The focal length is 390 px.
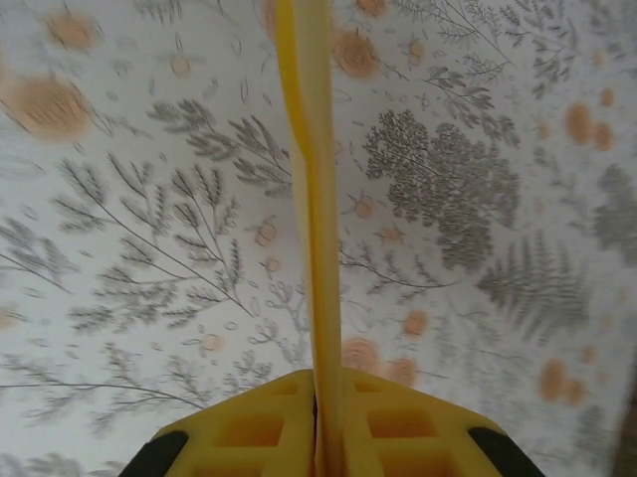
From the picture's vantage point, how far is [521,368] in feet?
1.092

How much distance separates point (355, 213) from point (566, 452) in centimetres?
32.7

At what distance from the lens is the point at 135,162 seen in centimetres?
19.5

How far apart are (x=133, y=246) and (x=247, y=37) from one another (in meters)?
0.131

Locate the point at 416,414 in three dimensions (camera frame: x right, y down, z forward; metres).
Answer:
(0.017, 0.032, 0.070)

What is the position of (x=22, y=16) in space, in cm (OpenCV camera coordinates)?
(-13.4, -9.9, 17.2)

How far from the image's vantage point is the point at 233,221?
8.58 inches

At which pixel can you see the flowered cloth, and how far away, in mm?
(478, 199), 302 mm

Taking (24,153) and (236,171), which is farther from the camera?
(236,171)

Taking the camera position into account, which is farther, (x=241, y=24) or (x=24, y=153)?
(x=241, y=24)

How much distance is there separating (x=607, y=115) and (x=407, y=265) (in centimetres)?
28.2

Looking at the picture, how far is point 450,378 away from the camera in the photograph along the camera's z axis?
0.296m

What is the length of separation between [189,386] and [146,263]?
71mm

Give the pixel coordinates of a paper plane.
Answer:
(314,199)

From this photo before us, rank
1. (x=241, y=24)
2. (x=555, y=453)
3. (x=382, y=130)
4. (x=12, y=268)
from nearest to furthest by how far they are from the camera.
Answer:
(x=12, y=268) < (x=241, y=24) < (x=382, y=130) < (x=555, y=453)

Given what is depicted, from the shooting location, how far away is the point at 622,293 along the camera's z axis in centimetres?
40.1

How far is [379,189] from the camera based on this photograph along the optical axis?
0.261 metres

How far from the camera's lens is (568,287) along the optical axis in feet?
1.180

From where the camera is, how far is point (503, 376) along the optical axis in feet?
1.058
